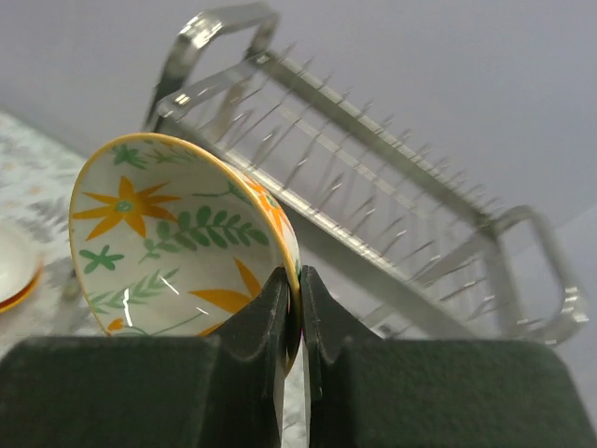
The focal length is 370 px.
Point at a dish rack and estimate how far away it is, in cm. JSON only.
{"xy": [262, 114], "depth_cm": 57.9}
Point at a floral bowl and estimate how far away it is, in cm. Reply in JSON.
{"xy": [179, 238], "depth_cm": 19.4}
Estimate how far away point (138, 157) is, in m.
0.15
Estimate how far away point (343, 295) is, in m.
0.79
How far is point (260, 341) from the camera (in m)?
0.08
